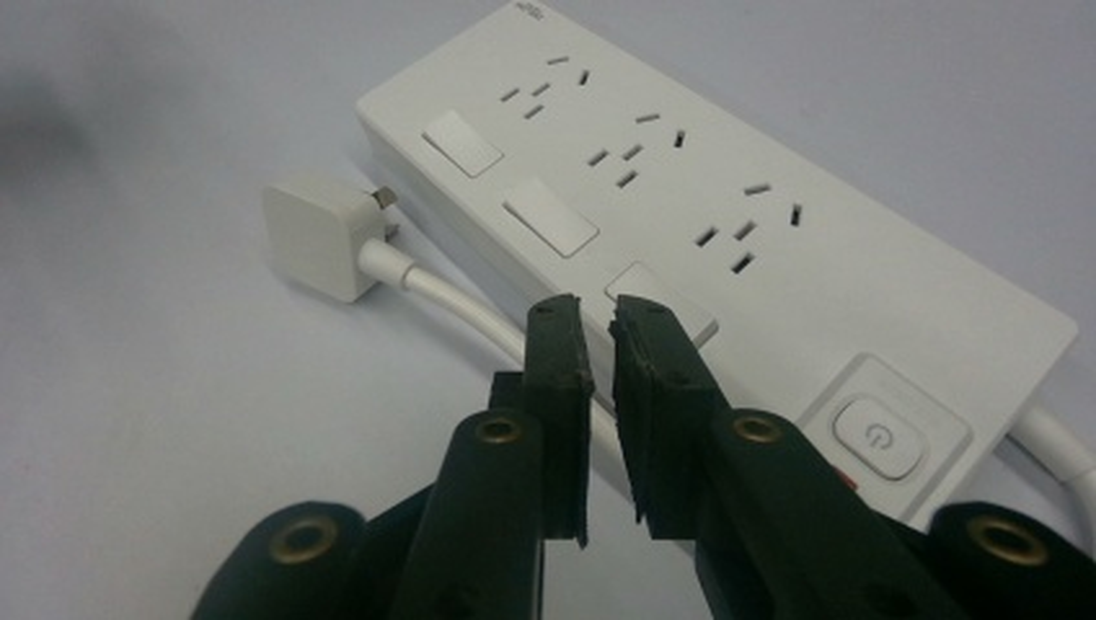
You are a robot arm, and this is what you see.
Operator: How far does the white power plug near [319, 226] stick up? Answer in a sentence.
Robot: It stands 36 millimeters high.
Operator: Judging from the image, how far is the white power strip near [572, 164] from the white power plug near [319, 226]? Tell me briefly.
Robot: Approximately 81 millimeters.
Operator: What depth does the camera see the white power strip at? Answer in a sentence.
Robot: I'd say 180 millimeters.
